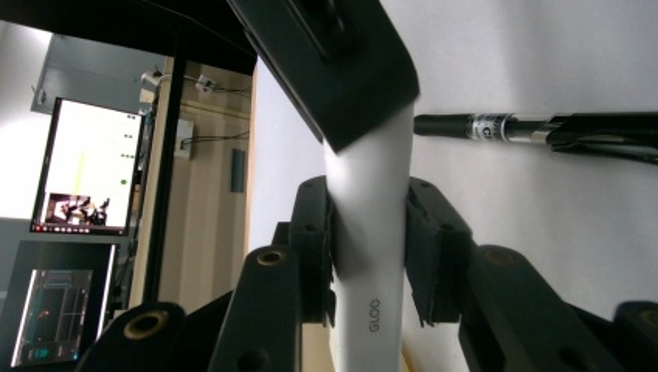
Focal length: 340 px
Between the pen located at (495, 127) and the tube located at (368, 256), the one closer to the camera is the tube.
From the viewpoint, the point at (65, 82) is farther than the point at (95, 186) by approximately 1.2 feet.
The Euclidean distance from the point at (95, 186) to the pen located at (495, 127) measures 6.6 feet.
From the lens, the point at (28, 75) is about 6.9 feet away.
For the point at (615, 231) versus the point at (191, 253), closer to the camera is the point at (615, 231).
